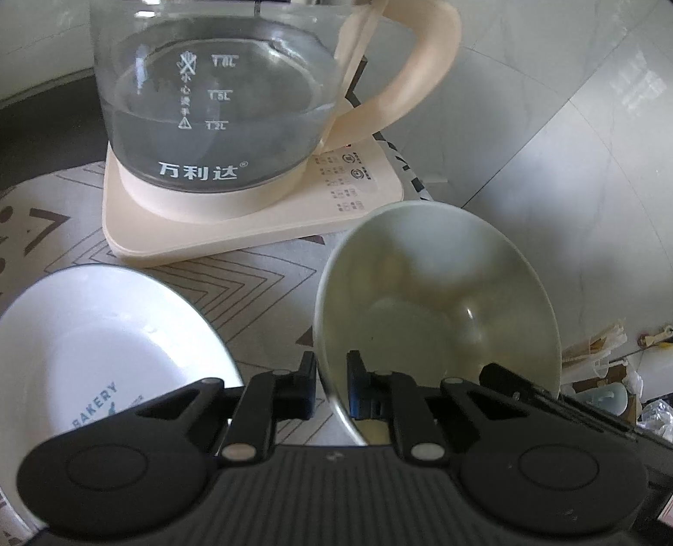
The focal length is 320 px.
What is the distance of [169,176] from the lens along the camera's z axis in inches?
5.64

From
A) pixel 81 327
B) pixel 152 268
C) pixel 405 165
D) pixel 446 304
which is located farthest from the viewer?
pixel 405 165

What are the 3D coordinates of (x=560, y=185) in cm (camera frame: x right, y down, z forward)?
(53.4, -21.3, 61.3)

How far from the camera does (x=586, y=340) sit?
17.56 inches

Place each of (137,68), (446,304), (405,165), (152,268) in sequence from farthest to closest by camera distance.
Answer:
(405,165), (446,304), (152,268), (137,68)

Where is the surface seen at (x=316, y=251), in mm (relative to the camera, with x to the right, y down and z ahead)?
(-14, -15, 228)

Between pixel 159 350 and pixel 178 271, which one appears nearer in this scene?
pixel 159 350

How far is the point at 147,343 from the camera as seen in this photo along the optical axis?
0.509 ft

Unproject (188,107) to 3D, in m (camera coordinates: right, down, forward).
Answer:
(-0.060, -0.069, 0.109)

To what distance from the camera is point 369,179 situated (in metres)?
0.245

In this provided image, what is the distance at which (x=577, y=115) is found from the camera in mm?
512

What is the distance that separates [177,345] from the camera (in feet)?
0.506

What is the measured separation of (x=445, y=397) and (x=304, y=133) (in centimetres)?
14.3

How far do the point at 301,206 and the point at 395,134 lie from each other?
35.9 centimetres

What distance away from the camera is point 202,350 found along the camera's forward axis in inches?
5.95

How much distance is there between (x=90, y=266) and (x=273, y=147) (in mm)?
120

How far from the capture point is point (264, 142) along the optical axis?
0.473 ft

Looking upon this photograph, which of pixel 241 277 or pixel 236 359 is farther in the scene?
pixel 241 277

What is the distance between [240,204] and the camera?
0.593ft

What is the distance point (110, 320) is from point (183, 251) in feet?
0.202

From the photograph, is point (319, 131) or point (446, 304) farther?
point (446, 304)

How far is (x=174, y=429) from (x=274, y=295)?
5.62 inches

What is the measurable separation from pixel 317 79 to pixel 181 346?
151mm
